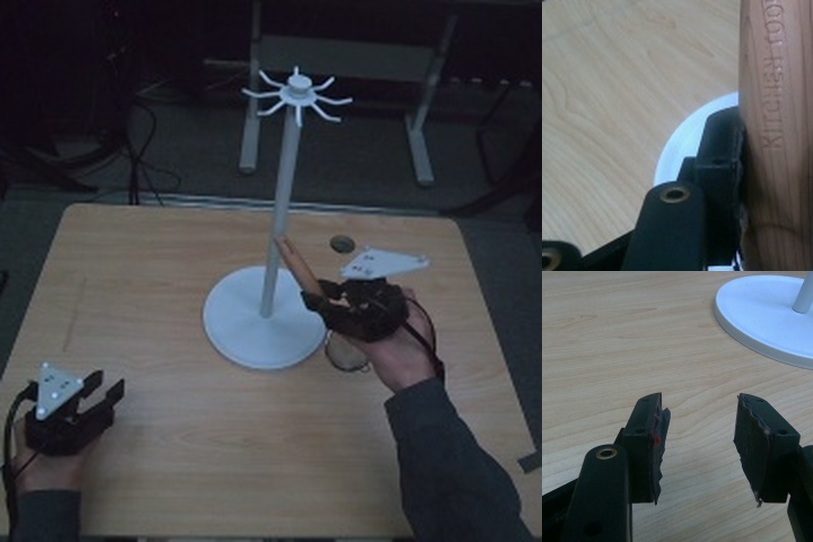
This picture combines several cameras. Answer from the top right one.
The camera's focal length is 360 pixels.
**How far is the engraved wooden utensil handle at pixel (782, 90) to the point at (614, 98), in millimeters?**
312 mm.

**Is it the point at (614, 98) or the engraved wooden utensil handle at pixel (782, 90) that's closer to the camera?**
The engraved wooden utensil handle at pixel (782, 90).

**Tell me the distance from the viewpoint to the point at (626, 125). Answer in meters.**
0.360 m.

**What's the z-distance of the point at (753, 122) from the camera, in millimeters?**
89 mm.

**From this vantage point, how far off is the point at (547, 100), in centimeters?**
39.2 cm.

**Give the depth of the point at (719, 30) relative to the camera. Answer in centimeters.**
43.9 cm.

